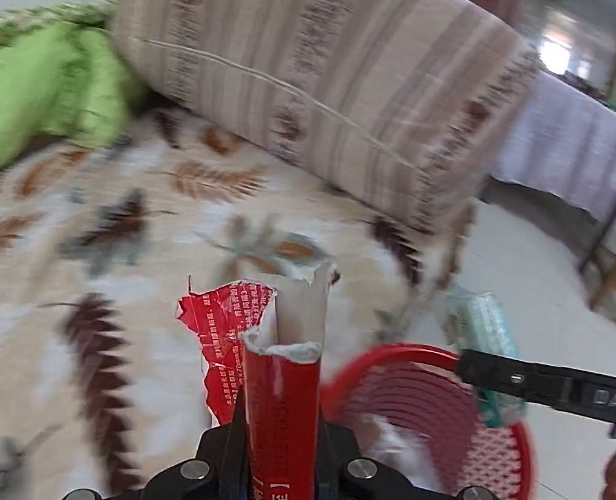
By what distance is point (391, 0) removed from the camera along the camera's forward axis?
40.8 cm

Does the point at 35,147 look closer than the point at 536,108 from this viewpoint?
Yes

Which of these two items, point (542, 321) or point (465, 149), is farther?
point (542, 321)

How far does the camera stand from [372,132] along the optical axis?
47.5cm

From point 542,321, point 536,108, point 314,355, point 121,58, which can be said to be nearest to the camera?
point 314,355

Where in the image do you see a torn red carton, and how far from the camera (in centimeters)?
(282,411), 6.5 centimeters

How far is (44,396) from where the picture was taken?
226 mm

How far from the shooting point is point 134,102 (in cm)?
68.5

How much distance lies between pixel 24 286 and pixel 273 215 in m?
0.32

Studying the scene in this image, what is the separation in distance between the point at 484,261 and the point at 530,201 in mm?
1015

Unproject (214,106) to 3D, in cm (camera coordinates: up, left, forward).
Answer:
(27.0, 16.6, 64.7)

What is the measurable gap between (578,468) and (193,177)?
1.13 meters

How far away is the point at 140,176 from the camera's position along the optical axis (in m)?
0.53

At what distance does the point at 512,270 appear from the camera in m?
1.35

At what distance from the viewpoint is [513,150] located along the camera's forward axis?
1.60 meters

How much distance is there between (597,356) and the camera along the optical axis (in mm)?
1041

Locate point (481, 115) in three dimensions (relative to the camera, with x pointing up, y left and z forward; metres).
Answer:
(0.170, -0.213, 0.405)

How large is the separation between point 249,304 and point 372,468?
67mm
